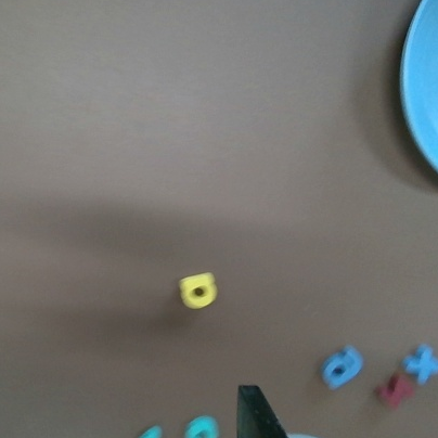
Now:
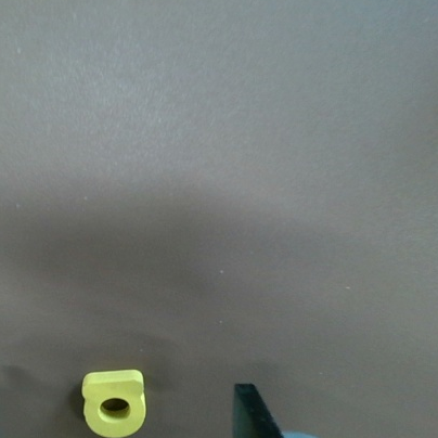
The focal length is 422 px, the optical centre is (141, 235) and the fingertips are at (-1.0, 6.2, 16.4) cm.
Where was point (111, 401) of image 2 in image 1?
[196, 289]
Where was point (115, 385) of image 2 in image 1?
[198, 281]
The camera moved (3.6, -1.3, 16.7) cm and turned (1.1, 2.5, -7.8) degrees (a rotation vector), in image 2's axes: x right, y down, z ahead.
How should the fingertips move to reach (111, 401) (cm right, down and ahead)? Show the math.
Same point in image 1: (196, 289)
Lens distortion: small
Corrected for the turn = (196, 289) rotated by (-1.1, -2.5, 7.8) degrees = (169, 303)
Shift in y = 303 - 401 = -98 px
Pixels from centre = 303 - 235 = 68 px
Depth = (focal length * move down - pixels from centre * move ahead) / shift = (422 * (-1.3) - 68 * 16.7) / (-98) = (-548.6 - 1135.6) / (-98) = -1684.2 / (-98) = 17.2 cm
Right of the camera = (x - centre x) * depth / focal length = (111 - 141) * 17.2 / 422 = -1.2 cm
Down from the camera = (y - centre y) * depth / focal length = (401 - 235) * 17.2 / 422 = 6.8 cm
Offset = (right, down, depth) - fingertips = (-1.2, 6.8, 17.2) - (-1.0, 6.2, 16.4) = (-0.2, 0.6, 0.8) cm
Would the fingertips close on that exact spot? maybe
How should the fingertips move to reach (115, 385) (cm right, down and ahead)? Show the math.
Same point in image 1: (198, 281)
Lens distortion: small
Corrected for the turn = (198, 281) rotated by (-1.1, -2.5, 7.8) degrees = (172, 295)
Shift in y = 295 - 385 = -90 px
Pixels from centre = 295 - 235 = 60 px
Depth = (focal length * move down - pixels from centre * move ahead) / shift = (422 * (-1.3) - 60 * 16.7) / (-90) = (-548.6 - 1002) / (-90) = -1550.6 / (-90) = 17.2 cm
Right of the camera = (x - centre x) * depth / focal length = (115 - 141) * 17.2 / 422 = -1.1 cm
Down from the camera = (y - centre y) * depth / focal length = (385 - 235) * 17.2 / 422 = 6.1 cm
Offset = (right, down, depth) - fingertips = (-1.1, 6.1, 17.2) - (-1.0, 6.2, 16.4) = (-0.1, -0.1, 0.8) cm
Would the fingertips close on that exact spot? maybe
